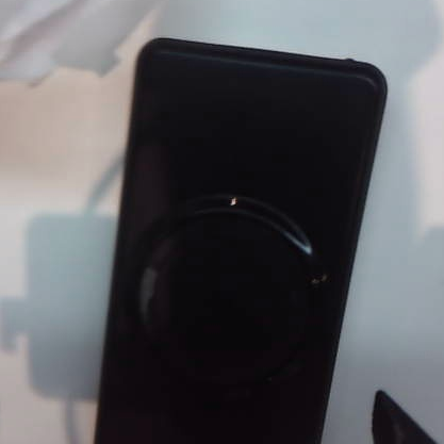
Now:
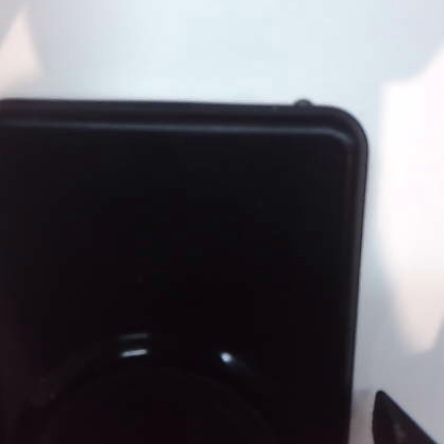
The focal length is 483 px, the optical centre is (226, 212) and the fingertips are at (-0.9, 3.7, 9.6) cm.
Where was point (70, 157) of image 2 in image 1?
[199, 76]
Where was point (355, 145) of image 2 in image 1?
[378, 88]
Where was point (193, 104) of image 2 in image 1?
[280, 50]
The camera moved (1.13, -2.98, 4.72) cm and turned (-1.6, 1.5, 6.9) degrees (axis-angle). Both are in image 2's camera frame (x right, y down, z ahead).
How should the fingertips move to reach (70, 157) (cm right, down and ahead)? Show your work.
Match in image 1: (199, 76)
Lens distortion: small
Corrected for the turn = (199, 76) rotated by (1.6, -1.5, -6.9) degrees = (169, 66)
Disparity in x = 169 − 70 = 99 px
Pixels from centre = 169 − 226 = -57 px
Depth = (focal length × move right − pixels from centre × move ahead) ÷ disparity = (483 × 1.13 − (-57) × 4.72) ÷ 99 = (545.79 − (-269.04)) ÷ 99 = 814.83 ÷ 99 = 8.2 cm
Right of the camera = (x − centre x) × depth ÷ focal length = (70 − 226) × 8.2 ÷ 483 = -2.6 cm
Down from the camera = (y − centre y) × depth ÷ focal length = (157 − 212) × 8.2 ÷ 483 = -0.9 cm
Offset = (right, down, depth) − fingertips = (-2.6, -0.9, 8.2) − (-0.9, 3.7, 9.6) = (-1.7, -4.6, -1.4) cm
Between the fingers? no
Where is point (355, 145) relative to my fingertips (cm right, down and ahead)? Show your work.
Match in image 1: (378, 88)
Lens distortion: small
Corrected for the turn = (378, 88) rotated by (1.6, -1.5, -6.9) degrees = (349, 58)
Disparity in y = 58 − 145 = -87 px
Pixels from centre = 58 − 212 = -154 px
Depth = (focal length × move down − pixels from centre × move ahead) ÷ disparity = (483 × (-2.98) − (-154) × 4.72) ÷ (-87) = (-1439.34 − (-726.88)) ÷ (-87) = -712.46 ÷ (-87) = 8.2 cm
Right of the camera = (x − centre x) × depth ÷ focal length = (355 − 226) × 8.2 ÷ 483 = 2.2 cm
Down from the camera = (y − centre y) × depth ÷ focal length = (145 − 212) × 8.2 ÷ 483 = -1.1 cm
Offset = (right, down, depth) − fingertips = (2.2, -1.1, 8.2) − (-0.9, 3.7, 9.6) = (3.1, -4.8, -1.4) cm
Between the fingers? no
